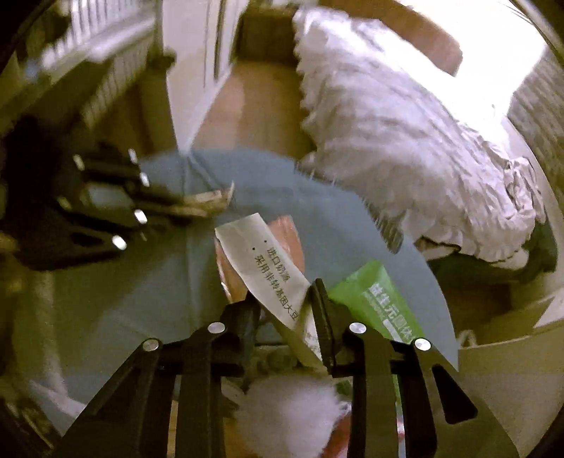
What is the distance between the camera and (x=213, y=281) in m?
0.147

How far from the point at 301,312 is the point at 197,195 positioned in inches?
4.90

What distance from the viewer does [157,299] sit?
0.428 ft

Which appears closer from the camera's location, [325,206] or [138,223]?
[138,223]

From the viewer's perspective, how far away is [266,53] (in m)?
1.256

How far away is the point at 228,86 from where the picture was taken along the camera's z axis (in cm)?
111.5

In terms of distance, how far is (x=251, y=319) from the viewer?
87 millimetres

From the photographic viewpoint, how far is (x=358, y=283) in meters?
0.169

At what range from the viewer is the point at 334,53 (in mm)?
744

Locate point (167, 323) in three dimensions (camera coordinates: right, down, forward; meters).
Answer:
(-0.080, 0.060, 0.126)

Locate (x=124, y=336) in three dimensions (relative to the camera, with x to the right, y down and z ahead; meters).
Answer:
(-0.113, 0.072, 0.112)

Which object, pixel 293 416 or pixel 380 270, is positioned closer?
pixel 293 416

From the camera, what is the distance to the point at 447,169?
1.267 feet

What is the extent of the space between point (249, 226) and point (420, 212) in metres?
0.400

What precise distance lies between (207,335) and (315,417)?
12.1 cm

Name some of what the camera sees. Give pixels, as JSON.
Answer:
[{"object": "green packet", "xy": [377, 302]}]

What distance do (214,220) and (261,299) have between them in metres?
0.091

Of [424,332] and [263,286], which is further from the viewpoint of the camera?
[424,332]
